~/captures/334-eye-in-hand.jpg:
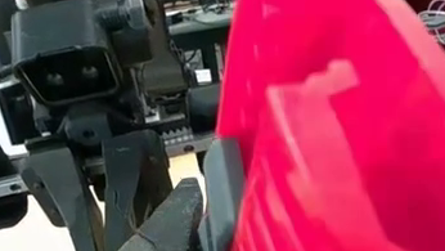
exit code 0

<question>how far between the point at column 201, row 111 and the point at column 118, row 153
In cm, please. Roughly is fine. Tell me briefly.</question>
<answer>Roughly 6 cm in a straight line.</answer>
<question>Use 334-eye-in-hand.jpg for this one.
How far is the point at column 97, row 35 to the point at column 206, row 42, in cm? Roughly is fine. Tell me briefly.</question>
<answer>Close to 99 cm.</answer>
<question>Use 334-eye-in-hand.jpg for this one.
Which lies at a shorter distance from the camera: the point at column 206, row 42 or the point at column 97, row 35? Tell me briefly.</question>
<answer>The point at column 97, row 35 is nearer.</answer>
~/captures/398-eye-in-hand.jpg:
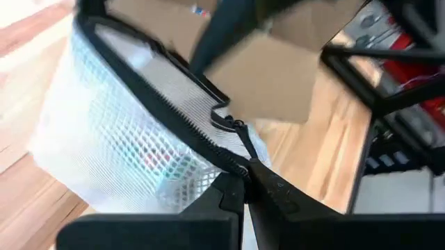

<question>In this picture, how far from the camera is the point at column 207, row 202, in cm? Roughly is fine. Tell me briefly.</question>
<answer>About 6 cm from the camera.</answer>
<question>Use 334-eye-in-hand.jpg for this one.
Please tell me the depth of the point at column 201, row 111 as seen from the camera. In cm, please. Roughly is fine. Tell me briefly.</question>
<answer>Approximately 24 cm.</answer>
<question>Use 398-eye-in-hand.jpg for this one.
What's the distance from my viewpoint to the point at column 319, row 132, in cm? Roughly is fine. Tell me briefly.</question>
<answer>Its depth is about 49 cm.</answer>
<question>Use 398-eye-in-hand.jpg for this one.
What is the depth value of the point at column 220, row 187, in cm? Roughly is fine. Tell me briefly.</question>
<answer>Close to 7 cm.</answer>
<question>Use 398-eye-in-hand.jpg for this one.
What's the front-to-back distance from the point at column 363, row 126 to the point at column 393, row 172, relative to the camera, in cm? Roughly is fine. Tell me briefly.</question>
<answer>12 cm behind.</answer>
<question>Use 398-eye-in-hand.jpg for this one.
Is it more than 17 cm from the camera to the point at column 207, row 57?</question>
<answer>no</answer>
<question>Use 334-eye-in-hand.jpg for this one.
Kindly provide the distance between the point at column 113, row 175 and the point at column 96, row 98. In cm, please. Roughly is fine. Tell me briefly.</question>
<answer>Around 5 cm.</answer>
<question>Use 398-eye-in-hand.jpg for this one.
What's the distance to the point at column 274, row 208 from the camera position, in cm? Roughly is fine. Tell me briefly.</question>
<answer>I'd estimate 6 cm.</answer>
